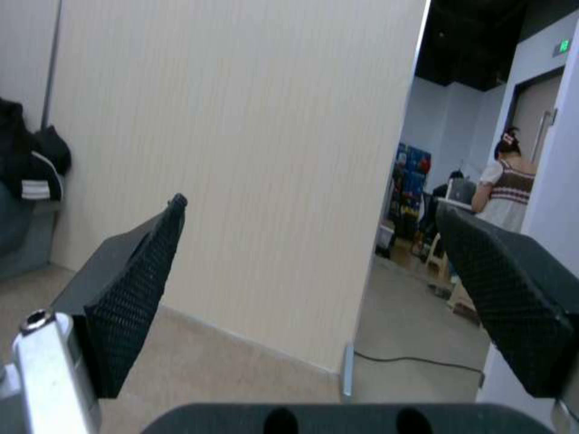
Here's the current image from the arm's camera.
Operator: distance camera pixel column 389, row 342
Reply in plain English.
Robot: Pixel column 389, row 342 has a depth from the camera of 62.4 inches.
Operator: So how far away from us is pixel column 343, row 368 in this picture? Reply in plain English.
Robot: The z-distance from the camera to pixel column 343, row 368 is 43.1 inches.
Operator: how far apart pixel column 289, row 94 and pixel column 137, row 184
Reply in plain English.
Robot: The straight-line distance between pixel column 289, row 94 and pixel column 137, row 184 is 24.6 inches.
Operator: What distance separates pixel column 289, row 94 from the camera? Reply in plain English.
Robot: Judging by eye, pixel column 289, row 94 is 42.3 inches from the camera.
